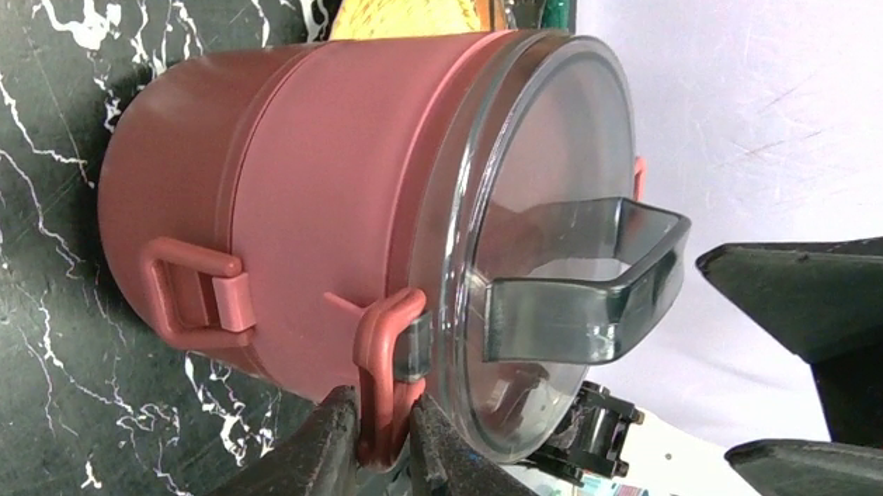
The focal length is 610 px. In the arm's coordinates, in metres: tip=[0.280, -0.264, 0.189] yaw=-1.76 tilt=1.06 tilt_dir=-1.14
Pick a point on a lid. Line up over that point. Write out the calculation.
Lid: at (543, 284)
Spot straight below the gripper: (29, 283)
Error right in the picture ~ 0.043 m
Error up in the picture ~ 0.022 m
Picture right, in the arm's axes = (cos(yaw), sin(yaw)) = (cos(-1.76), sin(-1.76)) = (-0.188, -0.982)
Picture up, in the arm's axes = (-sin(yaw), cos(yaw)) = (0.982, -0.188)
Move = error right * picture right + error up * picture up = 0.043 * (-0.188, -0.982) + 0.022 * (0.982, -0.188) = (0.014, -0.046) m
Target = tip + move = (0.280, -0.264) + (0.014, -0.046) = (0.294, -0.310) m
Distance to move = sqrt(0.014**2 + (-0.046)**2) = 0.048 m
Lined up before the move (within 0.02 m)? 0.048 >= 0.02, so no
